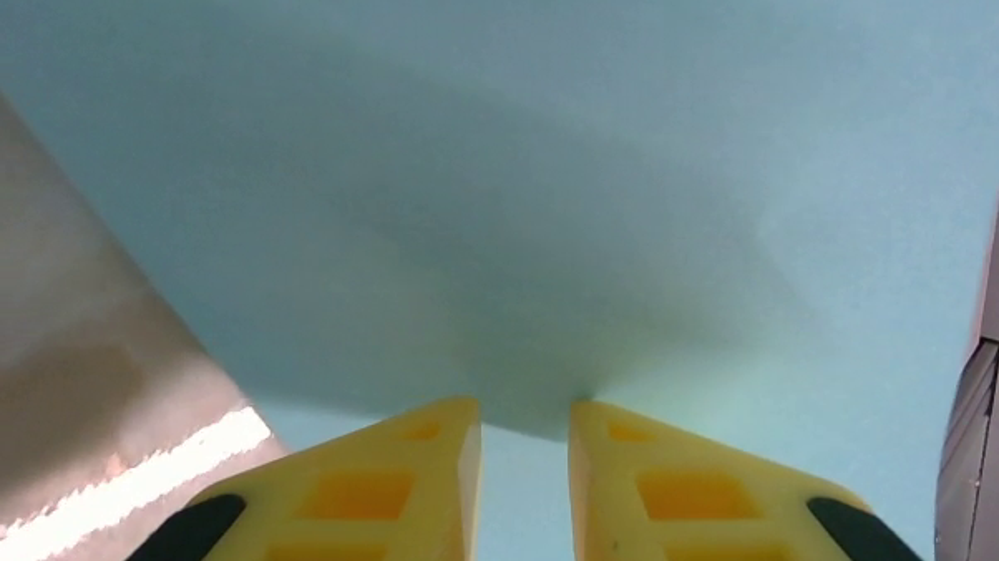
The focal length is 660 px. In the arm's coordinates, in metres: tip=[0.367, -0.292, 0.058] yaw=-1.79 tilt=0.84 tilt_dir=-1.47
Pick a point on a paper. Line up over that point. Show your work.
Paper: pixel (531, 37)
Spot straight below the gripper: (447, 386)
Gap right in the image ≈ 0.013 m
Gap up in the image ≈ 0.055 m
Image right, in the arm's axes = (cos(yaw), sin(yaw)) = (cos(-1.79), sin(-1.79)) = (-0.217, -0.976)
Image up, in the arm's axes = (-sin(yaw), cos(yaw)) = (0.976, -0.217)
Move = gap right · image right + gap up · image up = 0.013 · (-0.217, -0.976) + 0.055 · (0.976, -0.217) = (0.051, -0.025) m
Goal = tip + move = (0.367, -0.292) + (0.051, -0.025) = (0.418, -0.317) m
Distance to move = √(0.051² + (-0.025)²) = 0.057 m
Lined up to begin with (within 0.02 m)? 0.057 ≥ 0.02, so no
